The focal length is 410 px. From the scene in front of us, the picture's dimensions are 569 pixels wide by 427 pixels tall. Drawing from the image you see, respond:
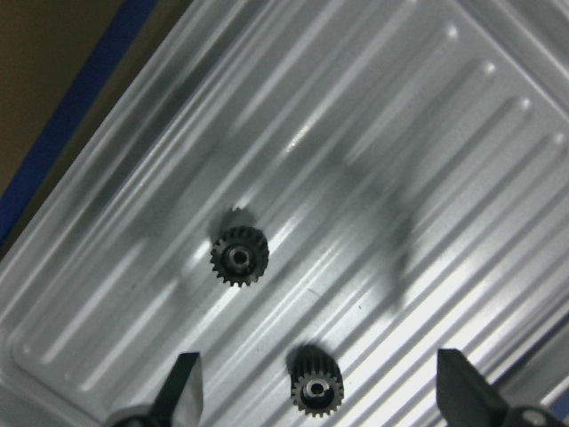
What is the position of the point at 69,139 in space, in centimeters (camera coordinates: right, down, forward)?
(-8.1, -2.8, 15.5)

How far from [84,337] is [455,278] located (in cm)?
15.3

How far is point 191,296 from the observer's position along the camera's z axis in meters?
0.166

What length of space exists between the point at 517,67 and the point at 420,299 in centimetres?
9.4

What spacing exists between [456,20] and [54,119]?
0.150m

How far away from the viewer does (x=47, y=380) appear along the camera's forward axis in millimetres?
173

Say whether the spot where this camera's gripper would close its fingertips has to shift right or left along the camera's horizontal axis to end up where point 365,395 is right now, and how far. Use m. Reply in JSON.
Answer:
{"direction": "right", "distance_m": 0.022}

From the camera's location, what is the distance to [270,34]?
0.477 feet

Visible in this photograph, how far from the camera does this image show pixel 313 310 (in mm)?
168

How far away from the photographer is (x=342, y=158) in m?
0.155

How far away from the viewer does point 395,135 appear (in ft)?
0.502

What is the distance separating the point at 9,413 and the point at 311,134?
0.166 meters

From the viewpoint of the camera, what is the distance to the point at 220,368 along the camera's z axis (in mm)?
173

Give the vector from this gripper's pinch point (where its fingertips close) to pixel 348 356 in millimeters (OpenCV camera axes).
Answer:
(14, 2, 12)

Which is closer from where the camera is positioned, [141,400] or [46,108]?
[46,108]

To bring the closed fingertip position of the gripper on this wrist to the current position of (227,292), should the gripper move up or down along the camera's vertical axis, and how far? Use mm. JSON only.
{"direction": "up", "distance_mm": 26}

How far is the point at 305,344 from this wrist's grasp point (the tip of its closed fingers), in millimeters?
12

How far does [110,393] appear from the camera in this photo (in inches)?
6.88

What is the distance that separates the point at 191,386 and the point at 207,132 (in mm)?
87

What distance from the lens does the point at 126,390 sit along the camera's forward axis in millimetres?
175

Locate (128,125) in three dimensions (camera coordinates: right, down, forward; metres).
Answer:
(-0.058, -0.032, 0.151)

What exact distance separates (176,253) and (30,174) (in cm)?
6.3

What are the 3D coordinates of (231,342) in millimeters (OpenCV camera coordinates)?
(-23, 53, 170)

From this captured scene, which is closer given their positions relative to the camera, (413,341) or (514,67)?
(514,67)
